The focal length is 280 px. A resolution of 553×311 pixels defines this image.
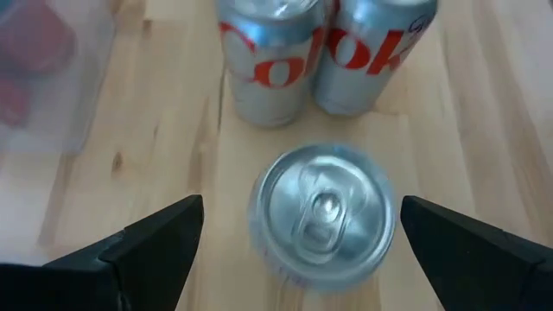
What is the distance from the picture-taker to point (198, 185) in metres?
0.233

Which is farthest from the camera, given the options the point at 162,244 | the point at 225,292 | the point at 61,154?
the point at 61,154

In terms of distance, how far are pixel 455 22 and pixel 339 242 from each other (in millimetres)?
318

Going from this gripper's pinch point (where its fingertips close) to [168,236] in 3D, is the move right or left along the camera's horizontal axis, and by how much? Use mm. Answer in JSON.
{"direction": "left", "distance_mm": 41}

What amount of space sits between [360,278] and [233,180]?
151 millimetres

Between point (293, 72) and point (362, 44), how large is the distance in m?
0.045

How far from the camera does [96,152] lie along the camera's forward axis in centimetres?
23.7

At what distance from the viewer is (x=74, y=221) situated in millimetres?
219

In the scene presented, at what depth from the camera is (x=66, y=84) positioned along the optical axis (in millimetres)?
256

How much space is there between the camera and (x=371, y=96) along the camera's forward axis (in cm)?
22.3

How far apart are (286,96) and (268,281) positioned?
139mm

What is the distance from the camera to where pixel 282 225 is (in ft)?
0.352

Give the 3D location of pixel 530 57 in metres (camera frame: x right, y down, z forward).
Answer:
(0.268, -0.107, 0.294)

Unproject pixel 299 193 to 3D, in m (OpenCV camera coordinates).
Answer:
(0.008, 0.014, 0.112)

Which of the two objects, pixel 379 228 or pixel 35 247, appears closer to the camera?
pixel 379 228

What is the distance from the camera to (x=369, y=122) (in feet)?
0.852

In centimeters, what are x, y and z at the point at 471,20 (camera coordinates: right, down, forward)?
(21.3, -15.3, 30.6)

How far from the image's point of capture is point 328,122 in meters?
0.257

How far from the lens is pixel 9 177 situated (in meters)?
0.227

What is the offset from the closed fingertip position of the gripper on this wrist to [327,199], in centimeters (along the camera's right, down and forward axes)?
(0.9, -0.3, 0.3)

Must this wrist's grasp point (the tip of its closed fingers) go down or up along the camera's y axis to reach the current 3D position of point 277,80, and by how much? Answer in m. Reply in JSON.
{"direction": "up", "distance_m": 0.068}

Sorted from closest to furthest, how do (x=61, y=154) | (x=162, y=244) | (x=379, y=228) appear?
(x=162, y=244), (x=379, y=228), (x=61, y=154)

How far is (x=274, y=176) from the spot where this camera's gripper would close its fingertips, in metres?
0.018

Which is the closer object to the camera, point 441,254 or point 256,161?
point 441,254

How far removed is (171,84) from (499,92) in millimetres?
323

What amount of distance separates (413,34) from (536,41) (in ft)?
0.828
